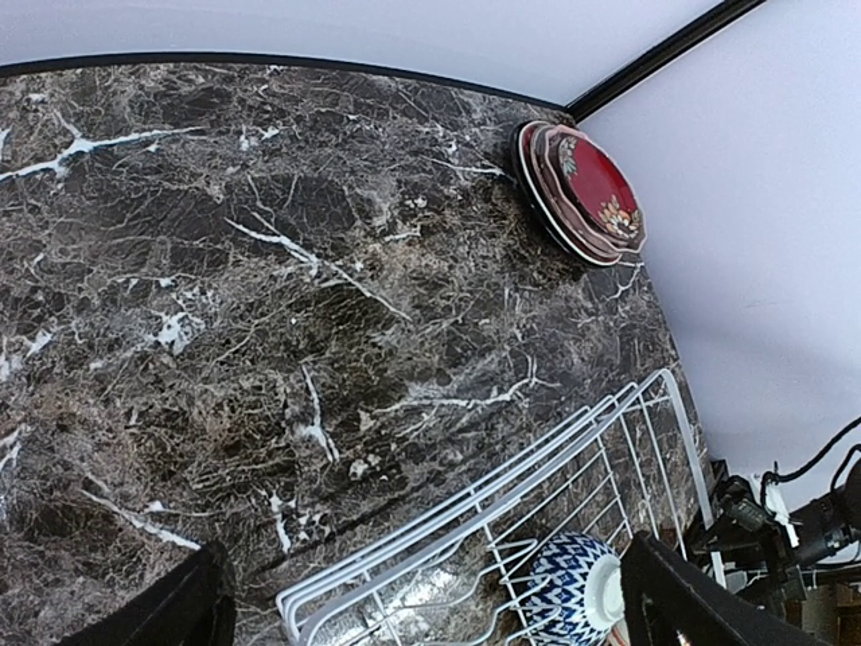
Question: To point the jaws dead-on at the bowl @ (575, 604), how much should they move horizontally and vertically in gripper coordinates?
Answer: right 12.2 cm, down 24.4 cm

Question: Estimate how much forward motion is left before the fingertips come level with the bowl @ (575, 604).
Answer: about 13.0 cm

